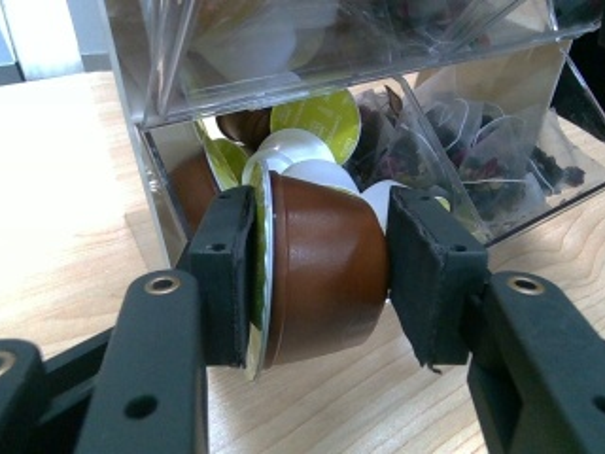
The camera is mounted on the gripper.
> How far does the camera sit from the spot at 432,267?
approx. 7.9 cm
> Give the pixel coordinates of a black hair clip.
no black hair clip in this image
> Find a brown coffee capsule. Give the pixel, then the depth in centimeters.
329,284, 9.1 cm
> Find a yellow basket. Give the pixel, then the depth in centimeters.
can't see any yellow basket
